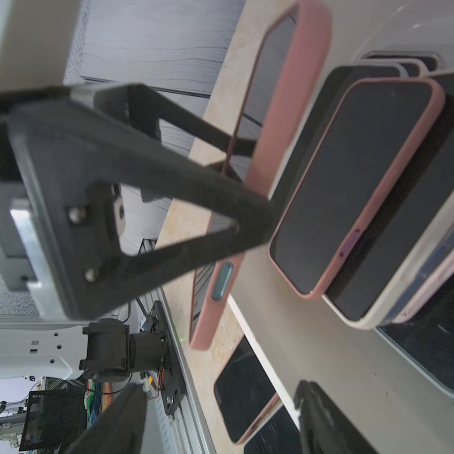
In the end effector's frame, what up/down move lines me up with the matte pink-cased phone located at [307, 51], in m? You'd move 0.101 metres up.
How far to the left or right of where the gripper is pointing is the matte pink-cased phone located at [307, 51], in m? Around 0.027 metres right.
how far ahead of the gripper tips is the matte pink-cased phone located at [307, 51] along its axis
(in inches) About 1.4 inches, forward only.
